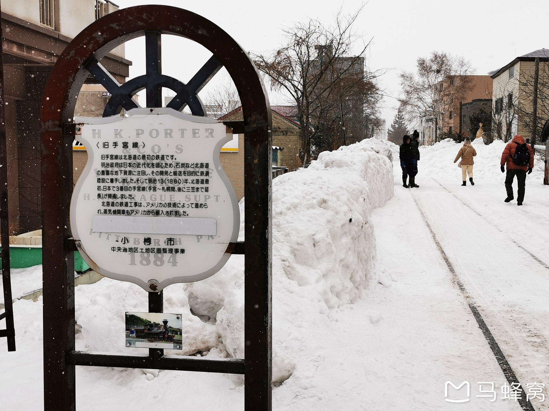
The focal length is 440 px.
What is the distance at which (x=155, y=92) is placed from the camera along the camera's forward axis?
2.40 metres

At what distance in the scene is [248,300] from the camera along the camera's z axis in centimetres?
235

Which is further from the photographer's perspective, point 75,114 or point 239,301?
point 75,114

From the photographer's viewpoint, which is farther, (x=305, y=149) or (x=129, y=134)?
(x=305, y=149)

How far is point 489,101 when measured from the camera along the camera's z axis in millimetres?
52000

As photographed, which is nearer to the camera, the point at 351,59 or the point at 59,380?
the point at 59,380

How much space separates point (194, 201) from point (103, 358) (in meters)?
1.04

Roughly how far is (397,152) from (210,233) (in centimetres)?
3463

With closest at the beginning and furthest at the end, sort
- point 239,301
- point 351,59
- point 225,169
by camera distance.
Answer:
1. point 239,301
2. point 225,169
3. point 351,59

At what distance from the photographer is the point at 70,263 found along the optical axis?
8.21 ft

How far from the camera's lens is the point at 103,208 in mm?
2453

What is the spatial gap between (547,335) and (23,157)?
377 inches

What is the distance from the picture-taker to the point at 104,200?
2.45 m

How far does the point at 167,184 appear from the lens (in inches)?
93.3

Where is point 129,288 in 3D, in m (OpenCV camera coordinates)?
(-1.32, 0.76, 4.00)

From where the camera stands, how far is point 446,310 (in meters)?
5.03

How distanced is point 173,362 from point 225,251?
0.69 meters

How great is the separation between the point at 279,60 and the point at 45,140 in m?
16.1

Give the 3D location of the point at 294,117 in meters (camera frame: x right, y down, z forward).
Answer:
(1.13, -4.92, 24.50)

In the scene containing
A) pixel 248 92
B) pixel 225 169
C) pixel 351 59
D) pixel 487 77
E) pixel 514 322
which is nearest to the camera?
pixel 248 92

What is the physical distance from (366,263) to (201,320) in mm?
2711

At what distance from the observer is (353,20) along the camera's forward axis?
1741cm

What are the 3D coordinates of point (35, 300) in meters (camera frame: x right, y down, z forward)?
(-2.95, 1.17, 5.42)
